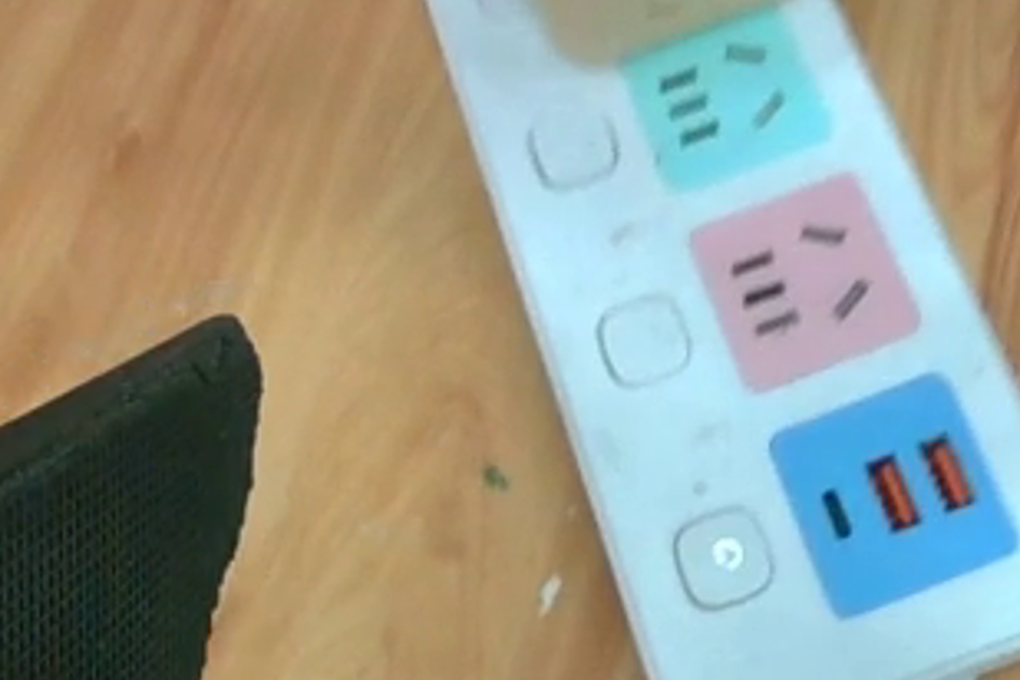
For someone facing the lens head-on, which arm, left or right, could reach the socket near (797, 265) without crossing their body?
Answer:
Left
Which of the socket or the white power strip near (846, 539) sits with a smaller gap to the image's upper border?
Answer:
The socket
